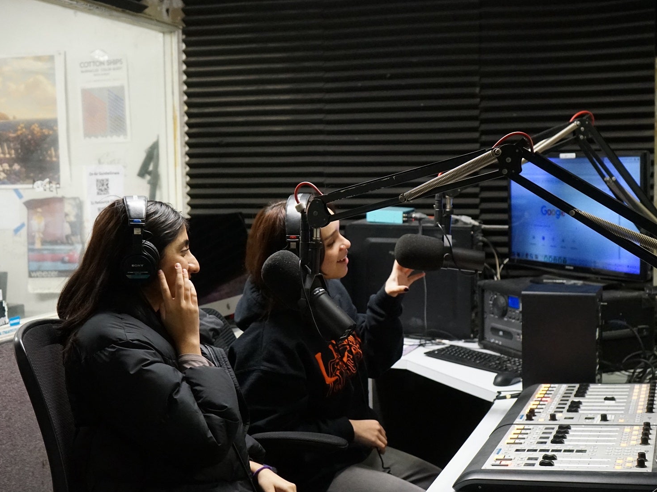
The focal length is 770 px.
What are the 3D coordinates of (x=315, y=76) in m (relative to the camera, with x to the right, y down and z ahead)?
(-0.06, -0.85, 3.85)

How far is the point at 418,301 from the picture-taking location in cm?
331

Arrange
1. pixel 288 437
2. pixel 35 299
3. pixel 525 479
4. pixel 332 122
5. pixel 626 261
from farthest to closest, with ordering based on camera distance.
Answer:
pixel 332 122 → pixel 35 299 → pixel 626 261 → pixel 288 437 → pixel 525 479

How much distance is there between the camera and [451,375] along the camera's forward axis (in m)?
2.69

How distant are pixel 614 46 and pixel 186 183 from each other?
7.36ft

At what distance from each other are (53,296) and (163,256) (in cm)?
152

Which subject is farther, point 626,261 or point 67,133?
point 67,133

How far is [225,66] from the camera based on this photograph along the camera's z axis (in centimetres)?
404

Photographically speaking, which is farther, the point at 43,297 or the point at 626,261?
the point at 43,297

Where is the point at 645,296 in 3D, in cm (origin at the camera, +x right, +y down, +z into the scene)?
(110, 18, 266)

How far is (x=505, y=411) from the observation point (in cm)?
222

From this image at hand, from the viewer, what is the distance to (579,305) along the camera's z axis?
2.37 m

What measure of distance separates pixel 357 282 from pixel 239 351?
46.2 inches

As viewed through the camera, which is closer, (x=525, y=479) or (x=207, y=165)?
(x=525, y=479)

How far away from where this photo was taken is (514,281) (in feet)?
9.76

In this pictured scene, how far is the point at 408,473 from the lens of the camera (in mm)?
2491

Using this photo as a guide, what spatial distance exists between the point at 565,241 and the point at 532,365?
692 mm

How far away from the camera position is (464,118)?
364 centimetres

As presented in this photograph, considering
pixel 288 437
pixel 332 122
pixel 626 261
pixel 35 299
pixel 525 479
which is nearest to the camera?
pixel 525 479

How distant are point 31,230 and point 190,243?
0.68 m

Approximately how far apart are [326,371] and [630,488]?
1082mm

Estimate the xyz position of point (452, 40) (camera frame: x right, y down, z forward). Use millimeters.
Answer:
(579, -963, 3613)

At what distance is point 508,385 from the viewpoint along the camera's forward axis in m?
2.51
